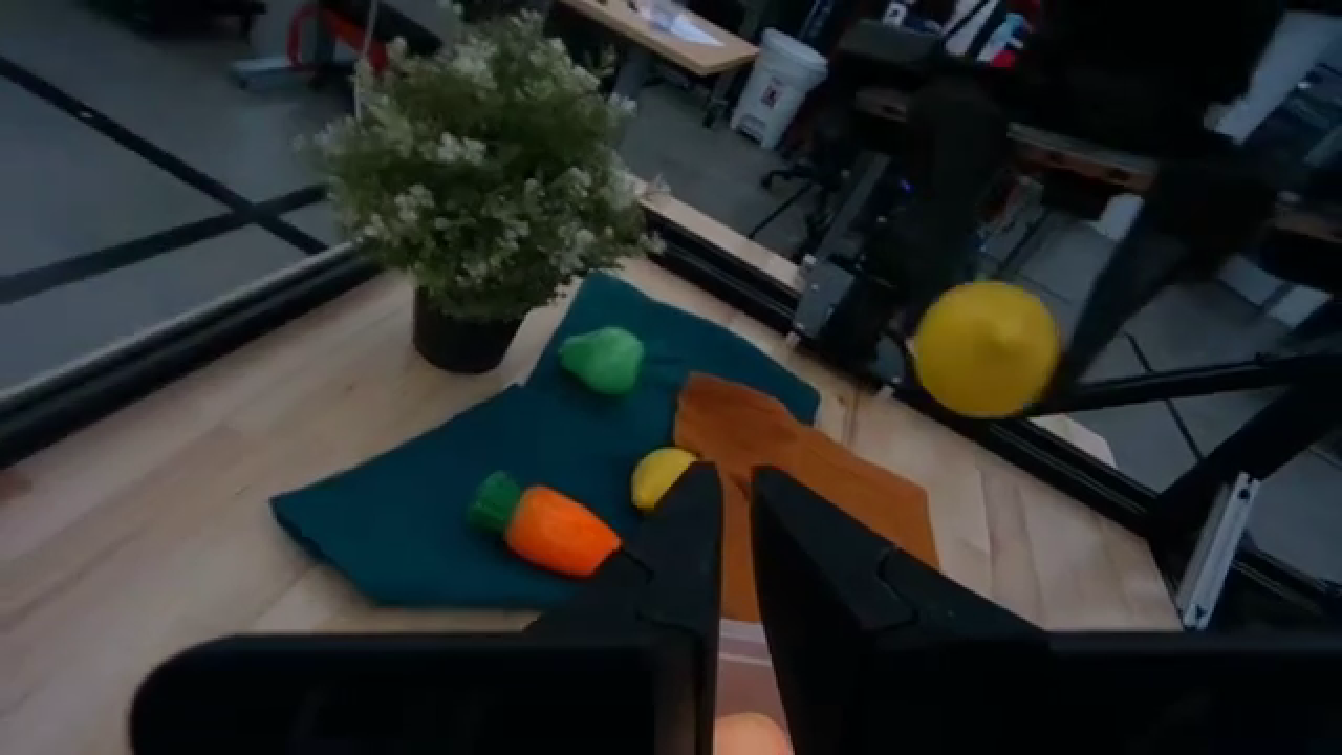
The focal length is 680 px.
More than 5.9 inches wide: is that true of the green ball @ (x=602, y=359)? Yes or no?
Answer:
No.
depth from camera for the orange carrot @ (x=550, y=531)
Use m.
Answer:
0.352 meters.
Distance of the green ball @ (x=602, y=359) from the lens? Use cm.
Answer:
48.1 centimeters.
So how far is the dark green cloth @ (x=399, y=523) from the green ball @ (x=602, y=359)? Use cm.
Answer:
18.5 centimeters.
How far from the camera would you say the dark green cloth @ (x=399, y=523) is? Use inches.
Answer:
13.6 inches.
